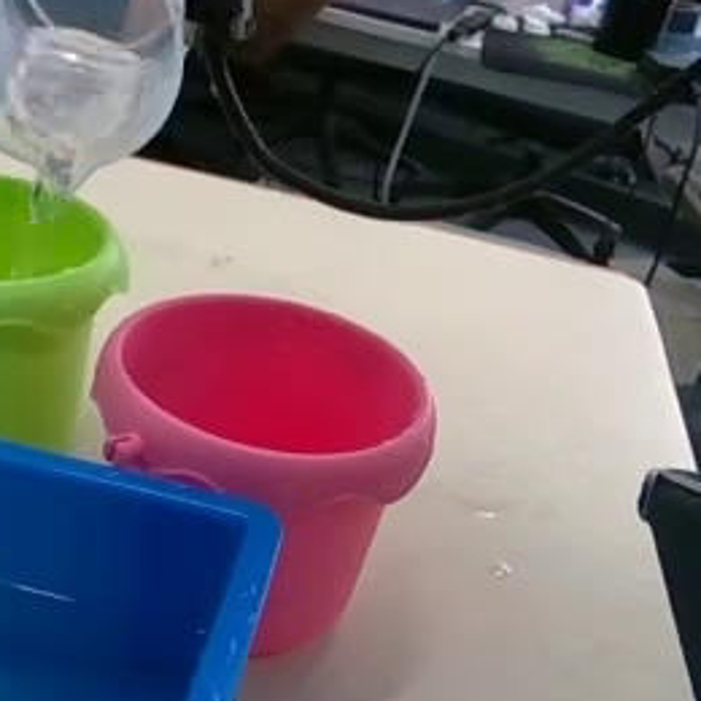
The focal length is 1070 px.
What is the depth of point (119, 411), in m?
0.308
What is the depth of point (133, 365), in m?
0.342
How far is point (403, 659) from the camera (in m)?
0.367
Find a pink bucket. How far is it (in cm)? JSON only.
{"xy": [265, 400], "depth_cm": 39.0}
